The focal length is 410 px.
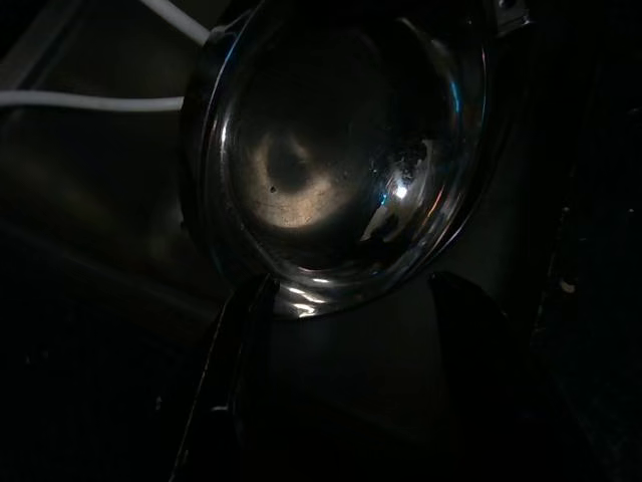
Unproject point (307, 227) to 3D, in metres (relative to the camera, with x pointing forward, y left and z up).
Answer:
(0.163, 0.006, 0.003)

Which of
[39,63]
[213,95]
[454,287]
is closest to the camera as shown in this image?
[454,287]

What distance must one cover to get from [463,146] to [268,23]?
0.086 m

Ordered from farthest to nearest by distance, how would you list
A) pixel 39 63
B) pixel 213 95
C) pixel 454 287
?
pixel 39 63 → pixel 213 95 → pixel 454 287

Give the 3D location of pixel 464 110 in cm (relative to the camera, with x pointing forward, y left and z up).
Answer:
(16.1, -5.5, 4.9)

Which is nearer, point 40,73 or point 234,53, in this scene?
point 234,53

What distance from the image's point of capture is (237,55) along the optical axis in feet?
0.471

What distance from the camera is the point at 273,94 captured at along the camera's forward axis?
0.520ft

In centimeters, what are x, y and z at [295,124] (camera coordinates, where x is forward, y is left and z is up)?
(16.3, 1.1, 4.4)

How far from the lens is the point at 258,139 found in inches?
6.24

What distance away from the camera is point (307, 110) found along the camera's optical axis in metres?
0.164

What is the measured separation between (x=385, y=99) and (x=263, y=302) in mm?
109

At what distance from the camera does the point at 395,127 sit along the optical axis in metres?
0.168

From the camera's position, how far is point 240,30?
14.1 centimetres

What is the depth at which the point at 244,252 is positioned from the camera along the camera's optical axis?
152 mm

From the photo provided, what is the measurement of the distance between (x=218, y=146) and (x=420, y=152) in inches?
3.11

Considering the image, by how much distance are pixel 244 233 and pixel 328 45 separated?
3.13 inches

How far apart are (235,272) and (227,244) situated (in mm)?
11

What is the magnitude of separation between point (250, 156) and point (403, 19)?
0.256 feet

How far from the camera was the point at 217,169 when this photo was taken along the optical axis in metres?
0.150

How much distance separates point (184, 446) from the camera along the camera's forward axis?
0.062 meters

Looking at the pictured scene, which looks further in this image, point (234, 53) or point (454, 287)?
point (234, 53)
